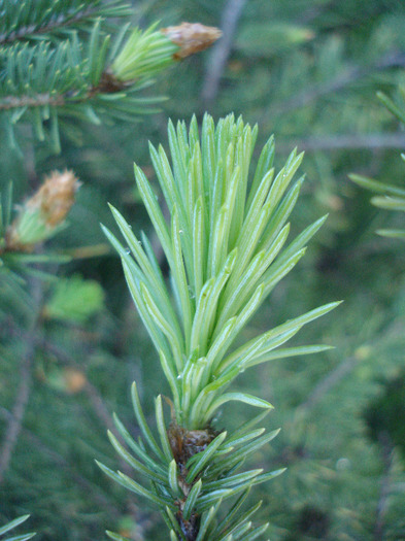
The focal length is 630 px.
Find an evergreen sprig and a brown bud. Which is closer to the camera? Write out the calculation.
Evergreen sprig: at (210, 312), depth ≈ 10.7 cm
Brown bud: at (42, 212), depth ≈ 13.2 cm
Depths: 10.7 < 13.2
Closer to the camera: evergreen sprig
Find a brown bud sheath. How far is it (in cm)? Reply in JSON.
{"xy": [191, 37], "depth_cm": 12.6}
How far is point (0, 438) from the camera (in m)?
0.17
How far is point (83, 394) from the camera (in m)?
0.19
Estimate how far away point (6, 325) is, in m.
0.18
